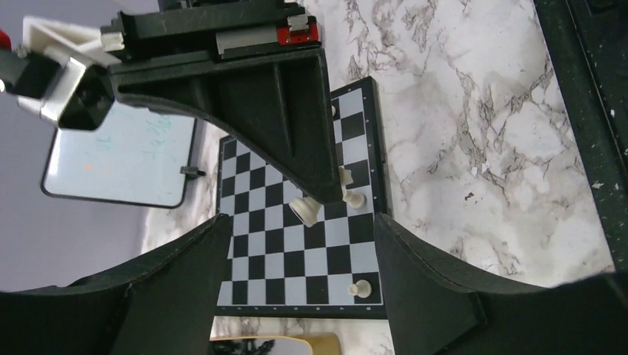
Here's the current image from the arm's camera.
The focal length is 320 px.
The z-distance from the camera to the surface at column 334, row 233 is 37.3 cm.
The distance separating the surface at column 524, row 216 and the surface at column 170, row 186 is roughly 51.4 cm.
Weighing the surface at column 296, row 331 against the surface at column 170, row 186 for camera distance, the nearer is the surface at column 296, row 331.
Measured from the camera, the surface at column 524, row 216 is 28.5 cm away.
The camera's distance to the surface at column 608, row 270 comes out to 24.6 cm.
